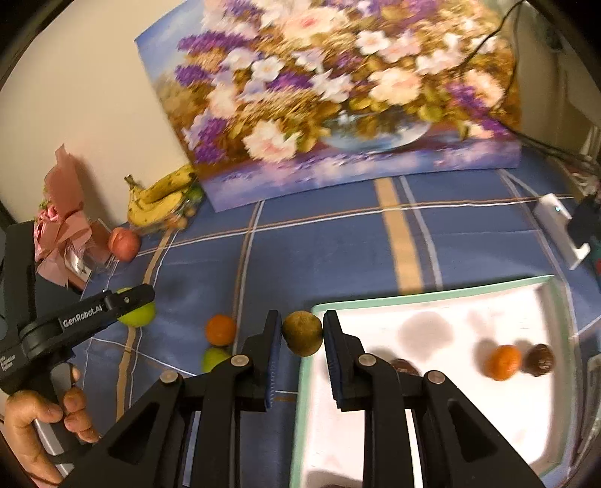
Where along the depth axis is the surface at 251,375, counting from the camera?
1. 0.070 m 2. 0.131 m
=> 1.
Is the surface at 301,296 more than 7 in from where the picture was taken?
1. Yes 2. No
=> 1.
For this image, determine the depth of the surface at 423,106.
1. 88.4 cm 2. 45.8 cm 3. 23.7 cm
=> 3.
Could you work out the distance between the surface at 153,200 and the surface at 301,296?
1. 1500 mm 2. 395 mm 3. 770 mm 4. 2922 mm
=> 2.
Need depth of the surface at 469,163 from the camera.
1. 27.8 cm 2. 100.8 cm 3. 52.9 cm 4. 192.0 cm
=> 1.
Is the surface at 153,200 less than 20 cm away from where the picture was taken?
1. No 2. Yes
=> 1.
